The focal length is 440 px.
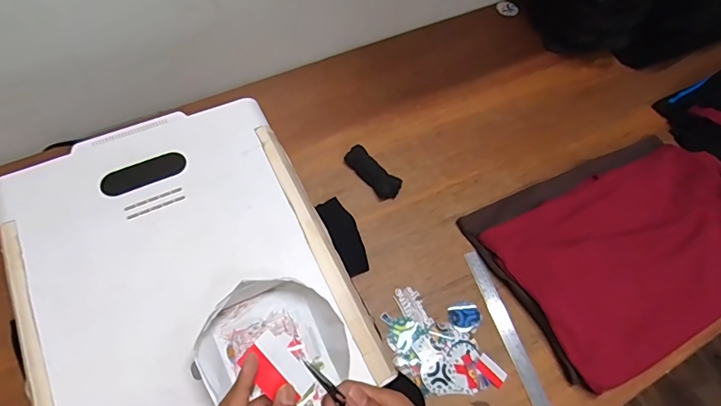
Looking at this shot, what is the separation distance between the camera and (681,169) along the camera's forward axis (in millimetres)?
937

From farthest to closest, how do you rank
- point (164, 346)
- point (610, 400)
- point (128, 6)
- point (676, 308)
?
point (128, 6) → point (676, 308) → point (610, 400) → point (164, 346)

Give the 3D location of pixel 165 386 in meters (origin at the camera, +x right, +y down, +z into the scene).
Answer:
(-0.236, 0.222, 0.537)

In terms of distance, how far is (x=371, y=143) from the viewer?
0.926 metres

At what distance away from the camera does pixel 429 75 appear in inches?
40.00

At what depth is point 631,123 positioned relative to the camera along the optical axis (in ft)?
3.430

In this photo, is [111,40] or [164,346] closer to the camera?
[164,346]

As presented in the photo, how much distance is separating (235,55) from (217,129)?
440 millimetres

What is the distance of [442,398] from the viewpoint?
2.334 ft

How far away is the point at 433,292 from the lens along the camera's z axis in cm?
80.0

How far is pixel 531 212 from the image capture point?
0.862m

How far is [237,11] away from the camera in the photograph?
40.05 inches

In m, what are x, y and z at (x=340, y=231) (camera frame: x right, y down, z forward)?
(-0.036, 0.053, 0.811)

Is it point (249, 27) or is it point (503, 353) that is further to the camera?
point (249, 27)

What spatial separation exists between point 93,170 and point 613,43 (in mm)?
1143

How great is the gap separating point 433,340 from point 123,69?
3.078 ft

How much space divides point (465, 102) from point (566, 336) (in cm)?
53.0

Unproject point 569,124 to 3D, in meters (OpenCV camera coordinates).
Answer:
(0.485, -0.182, 1.031)

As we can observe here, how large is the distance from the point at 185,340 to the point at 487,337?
48.9 cm

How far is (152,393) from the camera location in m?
0.533

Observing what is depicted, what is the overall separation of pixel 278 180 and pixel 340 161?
0.243 m

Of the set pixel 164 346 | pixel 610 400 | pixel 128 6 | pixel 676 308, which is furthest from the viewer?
pixel 128 6

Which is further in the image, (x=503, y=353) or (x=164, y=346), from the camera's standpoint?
(x=503, y=353)
